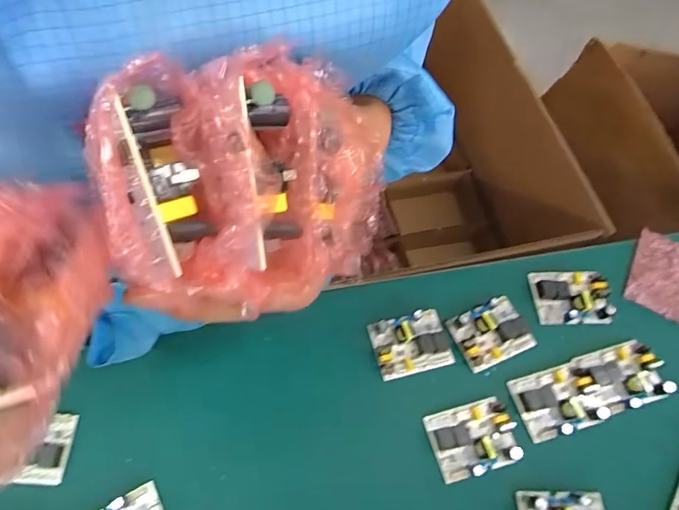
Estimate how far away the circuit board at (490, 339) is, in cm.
48.5
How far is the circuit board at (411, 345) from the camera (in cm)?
47.6
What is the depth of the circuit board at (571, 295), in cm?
50.6
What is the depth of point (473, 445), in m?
0.42
